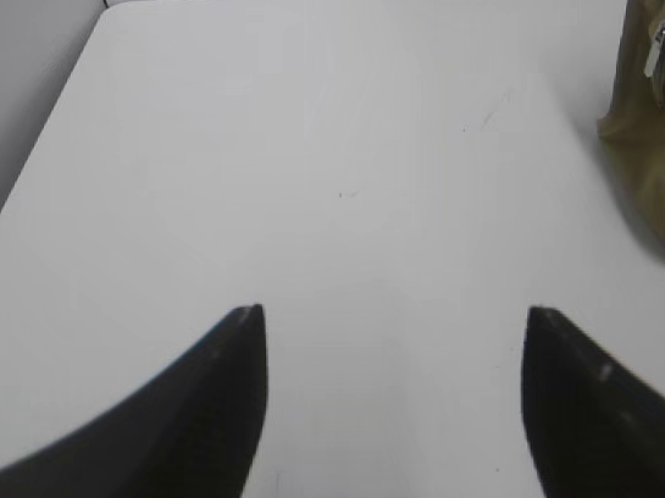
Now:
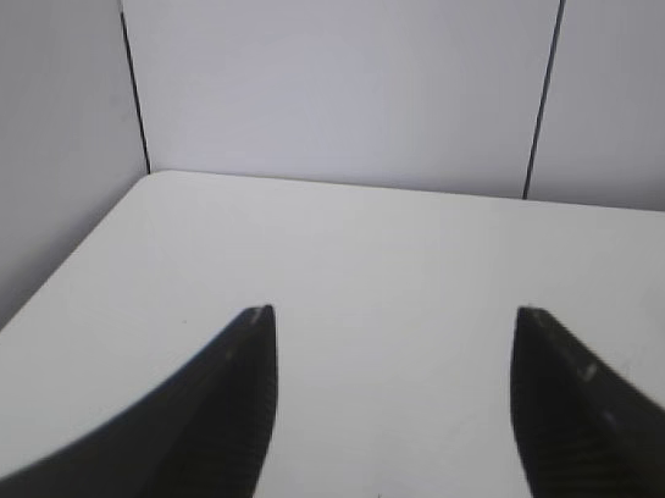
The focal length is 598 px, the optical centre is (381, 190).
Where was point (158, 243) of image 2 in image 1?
[134, 64]
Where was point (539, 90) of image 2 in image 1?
out of view
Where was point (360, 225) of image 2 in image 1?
[300, 22]
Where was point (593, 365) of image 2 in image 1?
on the gripper
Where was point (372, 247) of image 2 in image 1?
[314, 37]
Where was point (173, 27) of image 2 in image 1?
out of view
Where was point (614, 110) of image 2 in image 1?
out of view
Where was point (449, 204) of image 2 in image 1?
out of view
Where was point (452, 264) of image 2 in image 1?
[380, 40]
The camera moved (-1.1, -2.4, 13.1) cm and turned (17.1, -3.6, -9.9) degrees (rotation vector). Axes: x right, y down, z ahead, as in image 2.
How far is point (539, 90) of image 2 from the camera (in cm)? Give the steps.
Same point in image 1: out of view, so can't triangulate
Depth: about 58.0 cm
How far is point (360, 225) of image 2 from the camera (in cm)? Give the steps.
Same point in image 1: (300, 22)
Lens distortion: small
Without the rotation = (300, 22) rotated by (-17.1, 3.6, 9.9) degrees = (354, 197)
Shift in y = 197 - 225 = -28 px
Pixels from centre = 197 - 190 = 7 px
Depth = (focal length * move down - pixels from centre * move ahead) / shift = (598 * (-2.4) - 7 * 13.1) / (-28) = (-1435.2 - 91.7) / (-28) = -1526.9 / (-28) = 54.5 cm
